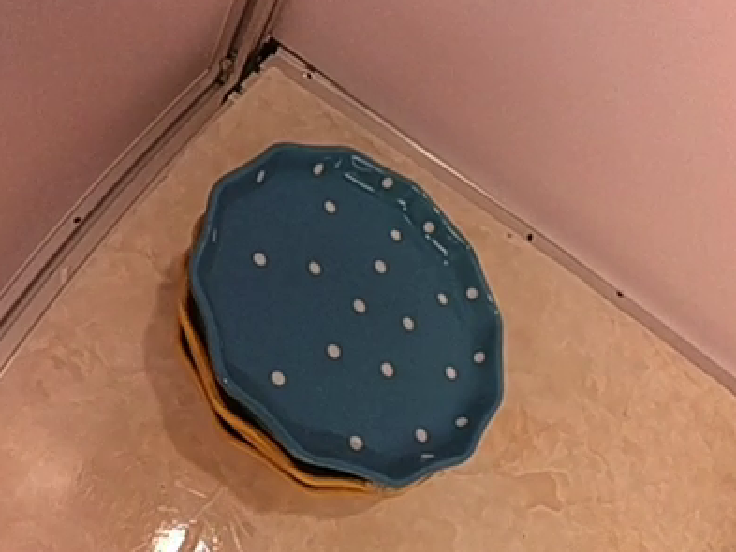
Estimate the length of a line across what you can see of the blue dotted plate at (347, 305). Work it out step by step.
True size ≈ 19.1 cm
Opposite edges: (274, 146), (415, 479)
Size in pixels = √((415 - 274)² + (479 - 146)²) = 362 px
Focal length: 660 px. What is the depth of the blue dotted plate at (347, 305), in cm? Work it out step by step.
Distance = focal length · true size / size in pixels = 660 · 19.1 / 362 = 34.8 cm
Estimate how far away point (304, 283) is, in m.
0.343
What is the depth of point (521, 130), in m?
0.511
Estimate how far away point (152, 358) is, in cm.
35.8
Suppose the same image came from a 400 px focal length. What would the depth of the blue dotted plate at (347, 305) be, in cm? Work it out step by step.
Distance = focal length · true size / size in pixels = 400 · 19.1 / 362 = 21.1 cm
